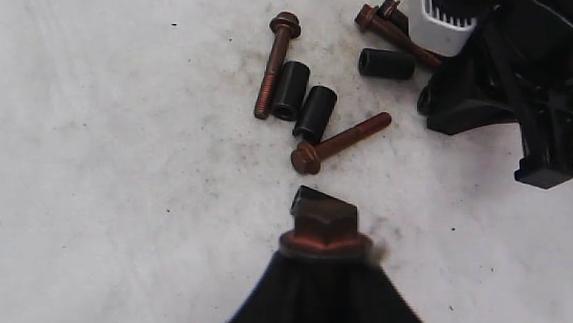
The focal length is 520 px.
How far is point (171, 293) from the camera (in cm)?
25.4
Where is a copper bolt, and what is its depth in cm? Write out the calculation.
Position in the image: (369, 21)
Edge pixels: (360, 11), (428, 67)
Apparent span = √((428 − 360)² + (67 − 11)²) = 88 px
Physical span ≈ 6.1 cm
Depth = focal length × physical span ÷ apparent span = 520 × 6.1 ÷ 88 = 36.0 cm
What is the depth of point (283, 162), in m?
0.302
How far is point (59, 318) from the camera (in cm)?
23.6
